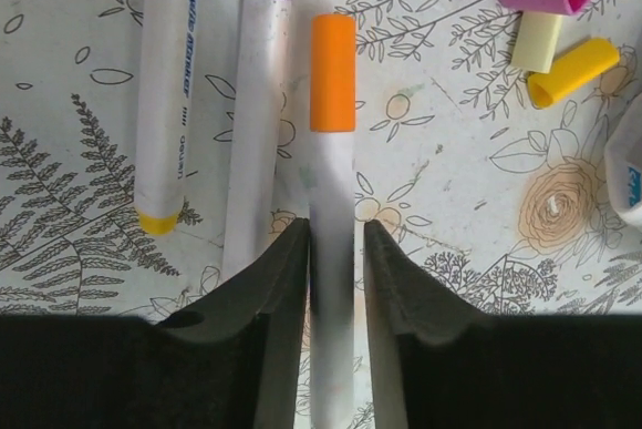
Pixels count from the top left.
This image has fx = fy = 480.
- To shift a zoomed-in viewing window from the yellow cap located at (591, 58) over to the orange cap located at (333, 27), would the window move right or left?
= left
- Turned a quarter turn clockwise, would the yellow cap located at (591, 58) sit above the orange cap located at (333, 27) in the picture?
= no
